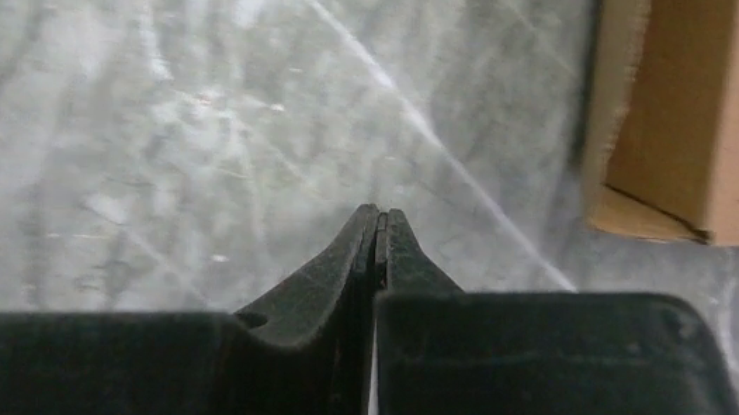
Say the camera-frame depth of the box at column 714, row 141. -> 113 mm
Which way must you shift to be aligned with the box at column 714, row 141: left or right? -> right
